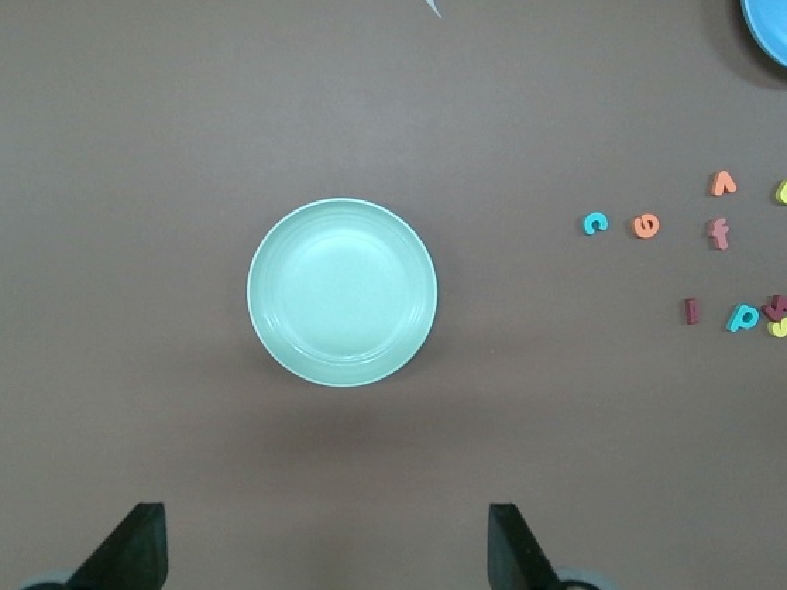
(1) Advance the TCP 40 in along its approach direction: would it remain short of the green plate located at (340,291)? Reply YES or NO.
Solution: NO.
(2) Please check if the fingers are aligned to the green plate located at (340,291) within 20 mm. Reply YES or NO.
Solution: NO.
